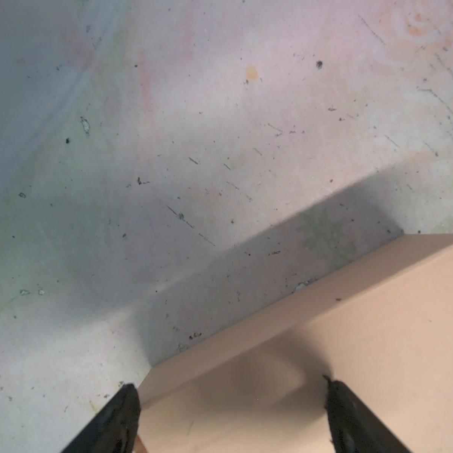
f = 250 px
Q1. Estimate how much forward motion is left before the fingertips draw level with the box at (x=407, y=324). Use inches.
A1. 0.4 inches

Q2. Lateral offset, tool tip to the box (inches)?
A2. right 2.6 inches

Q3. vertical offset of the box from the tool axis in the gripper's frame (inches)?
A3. up 0.7 inches

